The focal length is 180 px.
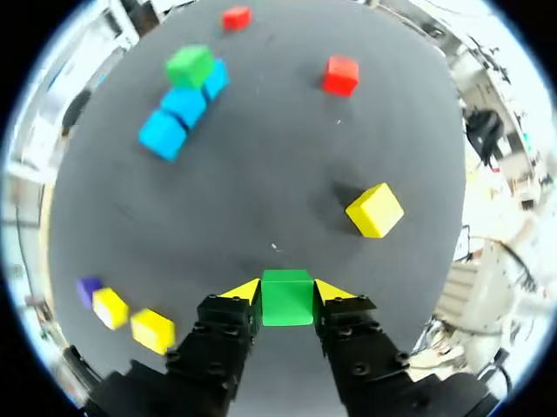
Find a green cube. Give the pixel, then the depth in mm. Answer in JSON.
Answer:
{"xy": [287, 296], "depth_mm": 101}

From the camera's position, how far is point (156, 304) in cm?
13.1

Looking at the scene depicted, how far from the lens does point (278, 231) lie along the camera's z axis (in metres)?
0.146

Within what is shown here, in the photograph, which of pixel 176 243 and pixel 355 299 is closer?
pixel 355 299

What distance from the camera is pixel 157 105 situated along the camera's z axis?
14.6cm

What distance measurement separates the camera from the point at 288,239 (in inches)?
5.74

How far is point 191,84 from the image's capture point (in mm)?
111

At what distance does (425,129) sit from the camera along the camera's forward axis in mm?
168

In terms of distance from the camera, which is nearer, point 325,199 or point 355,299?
point 355,299

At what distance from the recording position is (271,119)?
0.500 ft

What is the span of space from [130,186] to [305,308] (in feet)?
0.649

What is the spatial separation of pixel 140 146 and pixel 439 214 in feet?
1.131

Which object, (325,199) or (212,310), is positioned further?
(325,199)

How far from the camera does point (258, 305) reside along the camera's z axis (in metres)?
0.096

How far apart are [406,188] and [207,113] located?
21.2cm

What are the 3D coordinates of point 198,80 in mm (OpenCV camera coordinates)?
(-74, -112, 112)

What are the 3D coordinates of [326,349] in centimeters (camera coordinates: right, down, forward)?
(1.8, 6.1, 6.4)

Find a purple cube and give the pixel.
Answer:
(88, 288)

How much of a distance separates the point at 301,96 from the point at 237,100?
0.064 metres
